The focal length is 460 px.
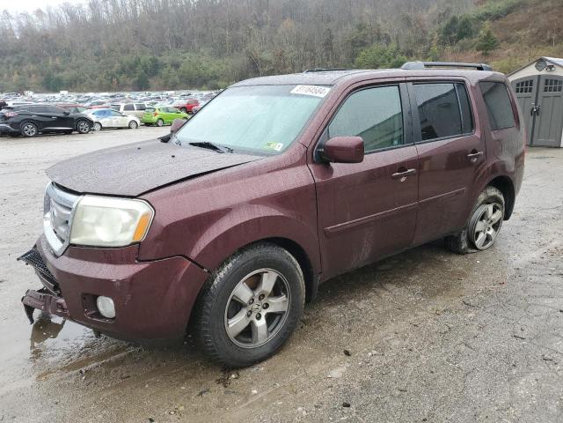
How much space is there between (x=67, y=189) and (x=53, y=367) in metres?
1.24

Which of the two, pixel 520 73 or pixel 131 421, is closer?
pixel 131 421

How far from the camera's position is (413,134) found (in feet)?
12.4

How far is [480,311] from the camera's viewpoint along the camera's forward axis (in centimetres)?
367

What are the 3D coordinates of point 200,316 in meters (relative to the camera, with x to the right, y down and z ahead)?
(-0.47, 0.61, 2.68)

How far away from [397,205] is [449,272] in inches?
48.3

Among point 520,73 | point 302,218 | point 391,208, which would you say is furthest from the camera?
point 520,73

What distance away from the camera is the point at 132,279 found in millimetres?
2408

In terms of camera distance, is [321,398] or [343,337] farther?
[343,337]

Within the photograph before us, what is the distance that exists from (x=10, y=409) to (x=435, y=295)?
321 centimetres

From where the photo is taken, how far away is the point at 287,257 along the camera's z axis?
2.99 m

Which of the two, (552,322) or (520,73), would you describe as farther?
(520,73)

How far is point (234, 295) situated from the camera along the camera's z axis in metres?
2.81

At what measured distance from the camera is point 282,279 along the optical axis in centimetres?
302

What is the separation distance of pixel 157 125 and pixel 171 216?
2819cm

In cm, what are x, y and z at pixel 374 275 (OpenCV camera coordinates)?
(89, 61, 441)

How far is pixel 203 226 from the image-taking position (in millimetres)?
2592

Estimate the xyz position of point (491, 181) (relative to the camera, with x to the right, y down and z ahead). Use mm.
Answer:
(2137, -309, 4684)

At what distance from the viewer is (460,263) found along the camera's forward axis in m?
4.68

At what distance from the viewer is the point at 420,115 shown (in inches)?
152

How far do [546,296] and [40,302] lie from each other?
154 inches

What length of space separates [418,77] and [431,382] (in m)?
2.47

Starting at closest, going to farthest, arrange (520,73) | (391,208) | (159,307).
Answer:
(159,307) → (391,208) → (520,73)
